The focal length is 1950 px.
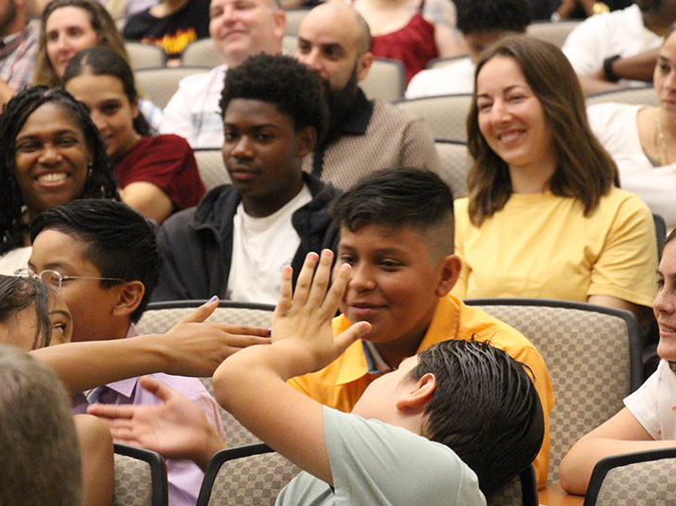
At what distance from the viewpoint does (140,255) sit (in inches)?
165

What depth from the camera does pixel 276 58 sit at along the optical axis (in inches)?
244

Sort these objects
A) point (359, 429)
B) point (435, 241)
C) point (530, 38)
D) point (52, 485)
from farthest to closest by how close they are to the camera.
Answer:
1. point (530, 38)
2. point (435, 241)
3. point (359, 429)
4. point (52, 485)

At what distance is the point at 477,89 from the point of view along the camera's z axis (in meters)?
5.77

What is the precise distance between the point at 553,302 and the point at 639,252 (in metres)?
0.75

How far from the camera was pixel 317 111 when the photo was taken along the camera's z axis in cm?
607

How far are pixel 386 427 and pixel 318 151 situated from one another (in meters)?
4.16

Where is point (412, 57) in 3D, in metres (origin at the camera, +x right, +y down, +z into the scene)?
(0.38, -1.02, 10.14)

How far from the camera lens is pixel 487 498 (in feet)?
9.61

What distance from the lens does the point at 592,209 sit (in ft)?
17.5

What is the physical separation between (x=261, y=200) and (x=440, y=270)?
1719 millimetres

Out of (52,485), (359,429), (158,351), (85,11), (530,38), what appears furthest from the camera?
(85,11)

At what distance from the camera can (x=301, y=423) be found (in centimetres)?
259

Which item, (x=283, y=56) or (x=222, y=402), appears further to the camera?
(x=283, y=56)

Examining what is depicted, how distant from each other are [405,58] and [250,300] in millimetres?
4756

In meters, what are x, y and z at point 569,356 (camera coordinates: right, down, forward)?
(0.52, 0.23, 4.37)

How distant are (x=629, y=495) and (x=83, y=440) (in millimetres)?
808

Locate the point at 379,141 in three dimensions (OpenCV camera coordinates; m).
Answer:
(0.14, -0.38, 6.66)

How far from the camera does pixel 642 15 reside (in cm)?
853

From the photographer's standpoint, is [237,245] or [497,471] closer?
[497,471]

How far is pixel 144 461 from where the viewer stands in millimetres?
2979

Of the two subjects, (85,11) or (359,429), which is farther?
(85,11)

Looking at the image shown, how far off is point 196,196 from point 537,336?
8.27ft
